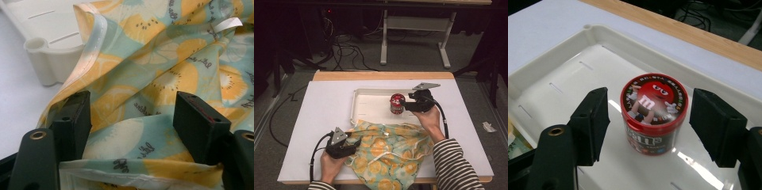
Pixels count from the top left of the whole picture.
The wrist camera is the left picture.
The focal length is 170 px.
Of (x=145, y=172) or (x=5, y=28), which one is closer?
(x=145, y=172)

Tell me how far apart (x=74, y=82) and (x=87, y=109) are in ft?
0.048

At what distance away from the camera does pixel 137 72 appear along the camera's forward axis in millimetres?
107

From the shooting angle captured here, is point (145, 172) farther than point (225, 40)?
No

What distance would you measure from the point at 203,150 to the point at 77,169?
2.00 inches

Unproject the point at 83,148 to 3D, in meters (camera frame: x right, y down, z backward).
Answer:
(-0.020, 0.024, -0.076)

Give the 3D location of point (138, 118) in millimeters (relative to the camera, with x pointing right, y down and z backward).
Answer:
(6, 13, -93)

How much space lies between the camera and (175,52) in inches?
5.02

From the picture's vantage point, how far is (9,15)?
7.67 inches

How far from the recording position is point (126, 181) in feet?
0.214

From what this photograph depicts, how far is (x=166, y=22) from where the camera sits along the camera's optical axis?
4.22 inches

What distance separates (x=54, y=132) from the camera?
0.207 feet

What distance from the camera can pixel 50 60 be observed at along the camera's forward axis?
120 millimetres

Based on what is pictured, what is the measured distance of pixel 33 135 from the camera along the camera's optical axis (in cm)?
6.2

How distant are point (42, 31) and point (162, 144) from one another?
183mm

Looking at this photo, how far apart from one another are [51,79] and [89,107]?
0.070 m

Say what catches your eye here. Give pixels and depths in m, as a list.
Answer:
- cloth (170, 79): 0.112 m
